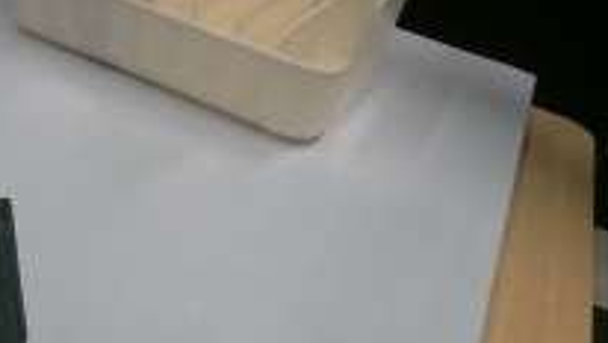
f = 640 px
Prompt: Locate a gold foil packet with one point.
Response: There isn't a gold foil packet in this view.

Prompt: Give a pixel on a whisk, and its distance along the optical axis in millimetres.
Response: I can't answer that: there isn't a whisk in the photo.

